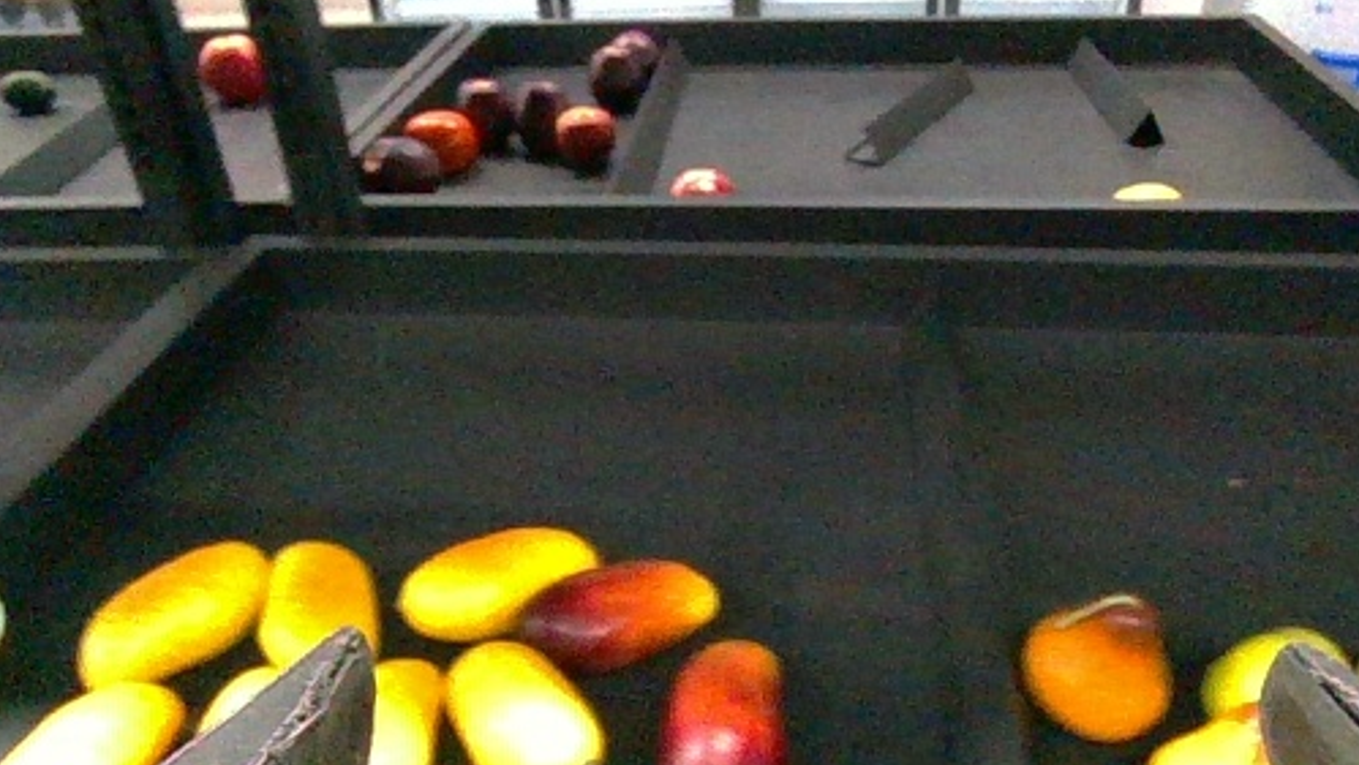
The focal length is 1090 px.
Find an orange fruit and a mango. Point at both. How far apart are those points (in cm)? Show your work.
Orange fruit: at (1093, 665), depth ≈ 58.2 cm
Mango: at (107, 739), depth ≈ 54.2 cm
Offset in the image plane ≈ 51.0 cm
Depth offset = 58.2 − 54.2 = 4.0 cm
Distance = √(offset in the image plane² + depth offset²) = √(51.0² + 4.0²) = 51.2 cm
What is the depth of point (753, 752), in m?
0.545
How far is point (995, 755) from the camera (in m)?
0.547
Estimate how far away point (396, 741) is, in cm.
53.8
